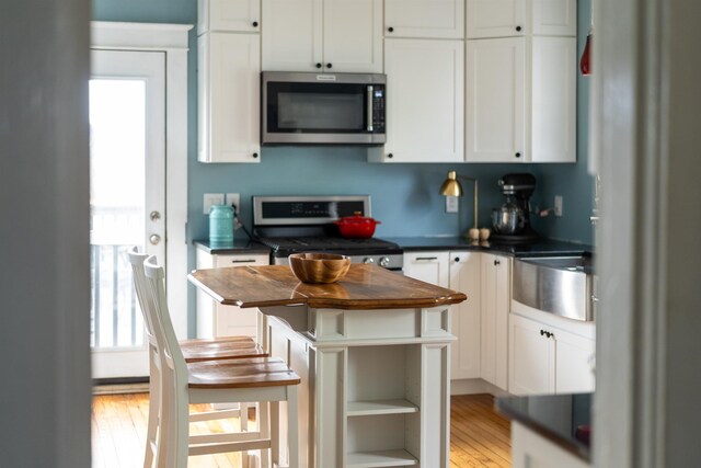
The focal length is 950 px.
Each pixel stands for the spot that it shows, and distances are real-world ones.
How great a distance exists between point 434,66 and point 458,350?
5.21 feet

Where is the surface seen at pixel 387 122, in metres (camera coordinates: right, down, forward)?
(0.20, -0.62, 5.32)

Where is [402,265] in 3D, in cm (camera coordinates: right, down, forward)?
(28, 17, 504)

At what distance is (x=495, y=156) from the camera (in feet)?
17.6

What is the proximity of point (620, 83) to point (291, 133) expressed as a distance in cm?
426

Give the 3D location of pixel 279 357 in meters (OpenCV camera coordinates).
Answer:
(-0.28, 0.48, 3.72)

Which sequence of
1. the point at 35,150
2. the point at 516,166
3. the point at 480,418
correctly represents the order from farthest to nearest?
1. the point at 516,166
2. the point at 480,418
3. the point at 35,150

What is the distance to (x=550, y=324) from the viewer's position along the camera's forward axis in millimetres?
4629

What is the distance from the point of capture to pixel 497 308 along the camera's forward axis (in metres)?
5.12

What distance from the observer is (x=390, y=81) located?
17.4ft

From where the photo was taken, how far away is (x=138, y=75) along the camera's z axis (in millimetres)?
5336

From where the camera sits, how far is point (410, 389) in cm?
341

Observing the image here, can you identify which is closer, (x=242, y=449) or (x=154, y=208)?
(x=242, y=449)

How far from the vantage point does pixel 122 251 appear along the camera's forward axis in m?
5.35

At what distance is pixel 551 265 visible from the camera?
181 inches

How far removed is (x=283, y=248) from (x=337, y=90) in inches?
37.7

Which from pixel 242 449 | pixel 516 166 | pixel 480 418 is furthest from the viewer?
pixel 516 166

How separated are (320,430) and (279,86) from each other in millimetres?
2362

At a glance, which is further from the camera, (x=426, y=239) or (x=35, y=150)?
(x=426, y=239)

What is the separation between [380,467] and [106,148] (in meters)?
2.83

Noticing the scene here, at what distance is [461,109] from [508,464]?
2125mm

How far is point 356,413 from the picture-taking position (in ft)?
10.6
